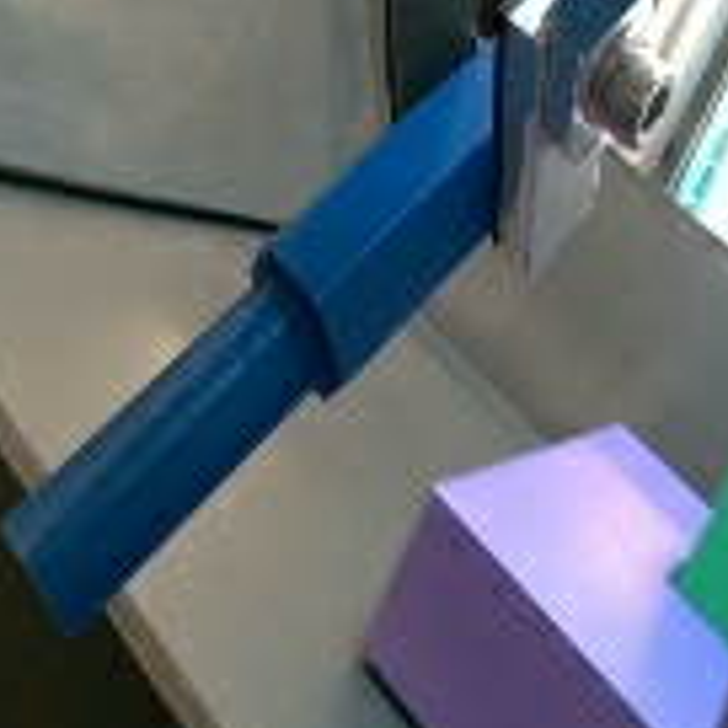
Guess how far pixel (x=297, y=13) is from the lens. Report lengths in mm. about 603 millimeters
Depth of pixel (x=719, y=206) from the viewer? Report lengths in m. about 2.910 meters
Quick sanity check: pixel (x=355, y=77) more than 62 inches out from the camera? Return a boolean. false
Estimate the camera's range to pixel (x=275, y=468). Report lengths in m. about 0.339 meters
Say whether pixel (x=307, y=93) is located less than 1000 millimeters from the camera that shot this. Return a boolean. true
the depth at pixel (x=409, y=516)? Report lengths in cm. about 37.4 centimeters
